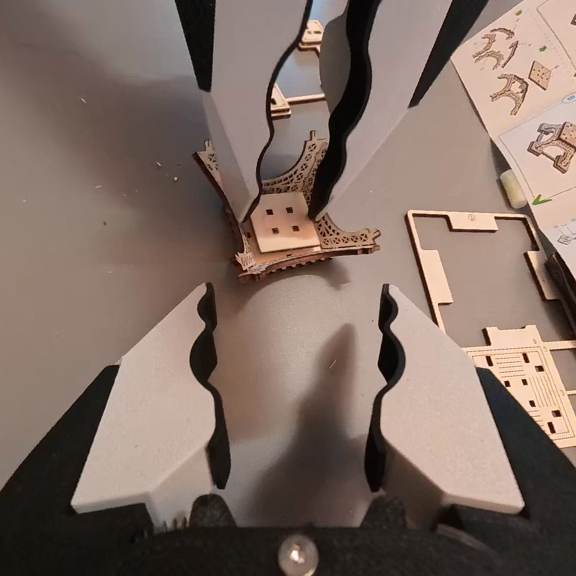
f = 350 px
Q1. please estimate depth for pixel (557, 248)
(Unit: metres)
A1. About 0.201 metres

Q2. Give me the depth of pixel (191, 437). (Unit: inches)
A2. About 2.7 inches

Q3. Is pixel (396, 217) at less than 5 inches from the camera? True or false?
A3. False

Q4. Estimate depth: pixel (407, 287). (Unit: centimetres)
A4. About 18.9 centimetres

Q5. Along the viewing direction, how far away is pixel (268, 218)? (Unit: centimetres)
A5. About 17.7 centimetres

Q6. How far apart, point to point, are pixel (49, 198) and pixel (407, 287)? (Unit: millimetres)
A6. About 185 millimetres

